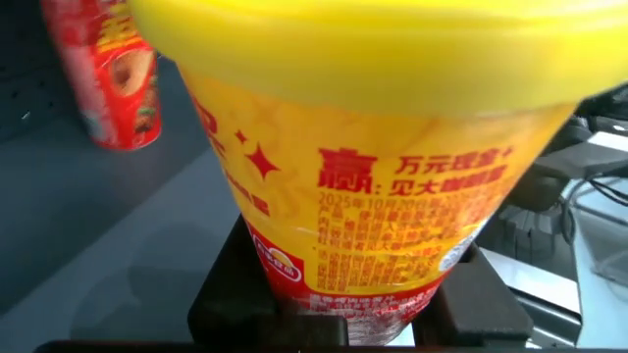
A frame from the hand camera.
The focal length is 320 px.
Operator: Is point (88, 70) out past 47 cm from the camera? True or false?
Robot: False
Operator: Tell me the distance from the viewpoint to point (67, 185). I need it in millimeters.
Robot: ~282 mm
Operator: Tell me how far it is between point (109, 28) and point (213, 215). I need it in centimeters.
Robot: ~17.2 cm
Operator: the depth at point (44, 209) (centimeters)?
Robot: ~26.2 cm
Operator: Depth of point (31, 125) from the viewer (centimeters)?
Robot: ~31.1 cm
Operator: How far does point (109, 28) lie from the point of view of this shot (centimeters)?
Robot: ~24.6 cm
